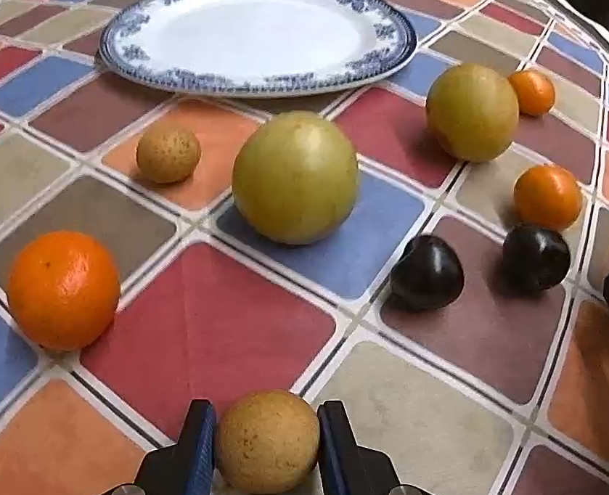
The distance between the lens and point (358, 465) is 8.6 cm.
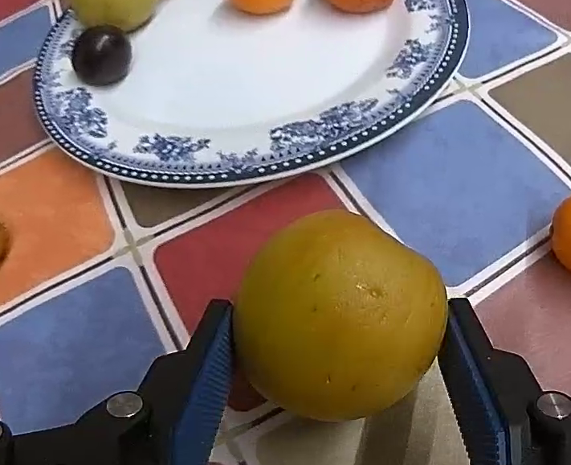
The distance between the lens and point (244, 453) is 13.4 cm.
